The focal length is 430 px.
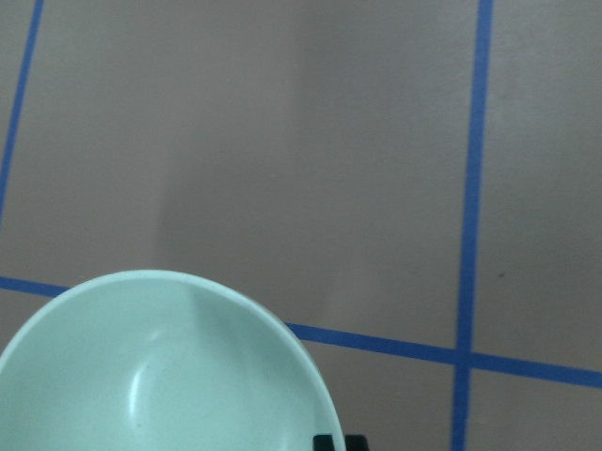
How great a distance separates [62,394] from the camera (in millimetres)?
181

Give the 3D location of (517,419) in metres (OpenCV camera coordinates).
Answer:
(0.134, 0.121, 0.267)

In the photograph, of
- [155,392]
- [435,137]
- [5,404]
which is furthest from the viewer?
[435,137]

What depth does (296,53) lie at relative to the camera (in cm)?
33.6

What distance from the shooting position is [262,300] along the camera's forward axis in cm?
31.5

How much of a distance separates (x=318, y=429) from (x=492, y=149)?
216 millimetres

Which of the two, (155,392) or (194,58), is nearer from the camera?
(155,392)

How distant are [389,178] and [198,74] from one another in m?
0.178

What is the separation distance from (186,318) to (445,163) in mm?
203

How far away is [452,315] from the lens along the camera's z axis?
28.4cm

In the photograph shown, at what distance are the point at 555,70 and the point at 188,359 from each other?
29.1 cm

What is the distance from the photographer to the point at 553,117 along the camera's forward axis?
28.6cm

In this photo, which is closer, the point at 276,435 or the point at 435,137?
the point at 276,435

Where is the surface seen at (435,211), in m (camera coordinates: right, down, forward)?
(0.091, -0.008, 0.295)

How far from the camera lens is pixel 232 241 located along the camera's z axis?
32.7 cm

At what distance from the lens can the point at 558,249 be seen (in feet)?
0.902

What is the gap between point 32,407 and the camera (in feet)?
0.572

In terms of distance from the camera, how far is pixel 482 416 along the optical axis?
272mm

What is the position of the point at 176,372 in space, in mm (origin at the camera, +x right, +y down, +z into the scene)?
(-55, 66, 192)

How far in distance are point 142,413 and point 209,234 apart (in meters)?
0.160

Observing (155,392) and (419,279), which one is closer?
(155,392)

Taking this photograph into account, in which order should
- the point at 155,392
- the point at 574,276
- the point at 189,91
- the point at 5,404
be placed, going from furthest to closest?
the point at 189,91 → the point at 574,276 → the point at 155,392 → the point at 5,404

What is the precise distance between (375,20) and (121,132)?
223 mm
